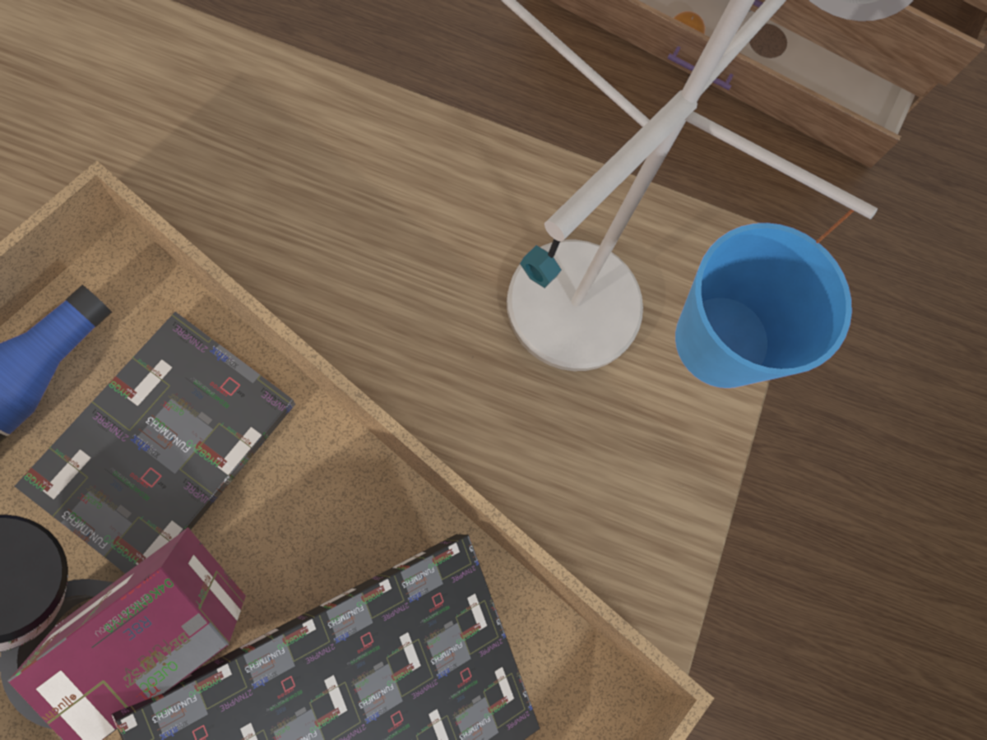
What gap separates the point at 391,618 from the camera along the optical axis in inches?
22.75

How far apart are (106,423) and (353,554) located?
0.213 metres

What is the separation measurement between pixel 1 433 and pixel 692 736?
1260 millimetres

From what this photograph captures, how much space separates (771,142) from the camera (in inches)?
72.50

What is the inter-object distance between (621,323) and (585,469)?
128mm

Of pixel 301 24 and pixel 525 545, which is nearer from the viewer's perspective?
pixel 525 545

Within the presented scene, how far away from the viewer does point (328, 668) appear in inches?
21.72

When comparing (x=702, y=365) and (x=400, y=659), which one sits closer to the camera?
(x=702, y=365)

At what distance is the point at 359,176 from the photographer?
29.92 inches

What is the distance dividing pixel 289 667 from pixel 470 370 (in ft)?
0.923

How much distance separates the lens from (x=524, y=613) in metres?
0.670

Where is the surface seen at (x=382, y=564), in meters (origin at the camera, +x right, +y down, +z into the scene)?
(-0.086, 0.150, 0.669)

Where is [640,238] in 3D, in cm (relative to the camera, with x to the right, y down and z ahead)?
(13.1, -11.8, 77.1)

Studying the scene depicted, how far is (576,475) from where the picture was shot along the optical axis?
706mm

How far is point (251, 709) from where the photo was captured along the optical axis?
1.719ft

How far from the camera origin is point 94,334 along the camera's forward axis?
2.282ft

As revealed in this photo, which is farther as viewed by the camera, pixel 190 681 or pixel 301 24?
pixel 301 24

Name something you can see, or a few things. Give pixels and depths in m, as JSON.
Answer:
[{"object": "cup", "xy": [762, 307], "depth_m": 0.512}, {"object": "box", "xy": [132, 640], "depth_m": 0.500}]
